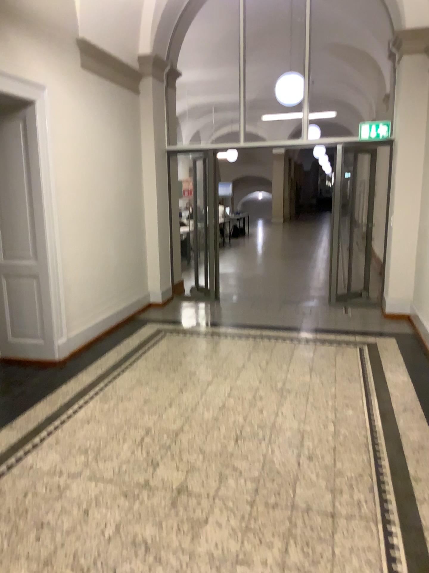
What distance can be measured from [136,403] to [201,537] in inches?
56.8

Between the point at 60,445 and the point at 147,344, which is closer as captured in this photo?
the point at 60,445

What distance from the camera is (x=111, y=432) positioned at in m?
3.06

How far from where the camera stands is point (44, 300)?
4.31 metres

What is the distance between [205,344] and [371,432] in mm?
2008

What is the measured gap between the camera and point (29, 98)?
3965mm

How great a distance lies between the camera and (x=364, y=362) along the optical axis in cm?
417

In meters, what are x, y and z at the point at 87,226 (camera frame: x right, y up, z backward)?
(-1.32, 0.56, -4.93)

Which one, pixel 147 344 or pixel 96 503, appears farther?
pixel 147 344

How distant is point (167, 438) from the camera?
2979mm

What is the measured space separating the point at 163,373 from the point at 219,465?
4.63 feet

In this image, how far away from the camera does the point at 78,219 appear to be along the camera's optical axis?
476 cm

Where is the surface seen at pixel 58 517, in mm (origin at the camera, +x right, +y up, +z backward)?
(-747, -1136, -2275)

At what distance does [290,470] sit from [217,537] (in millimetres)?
648

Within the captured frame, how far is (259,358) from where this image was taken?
4312 mm

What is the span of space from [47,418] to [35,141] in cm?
234

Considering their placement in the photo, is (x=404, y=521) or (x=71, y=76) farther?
(x=71, y=76)

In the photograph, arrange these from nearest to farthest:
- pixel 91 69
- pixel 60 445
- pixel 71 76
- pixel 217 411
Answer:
pixel 60 445 → pixel 217 411 → pixel 71 76 → pixel 91 69

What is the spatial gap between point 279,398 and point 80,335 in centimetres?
224

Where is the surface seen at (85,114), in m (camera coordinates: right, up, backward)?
(-1.31, 1.68, -4.81)

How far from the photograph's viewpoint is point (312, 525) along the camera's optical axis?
2.19 metres

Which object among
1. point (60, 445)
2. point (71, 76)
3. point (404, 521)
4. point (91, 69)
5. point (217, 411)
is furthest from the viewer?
point (91, 69)

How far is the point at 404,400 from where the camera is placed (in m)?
3.46
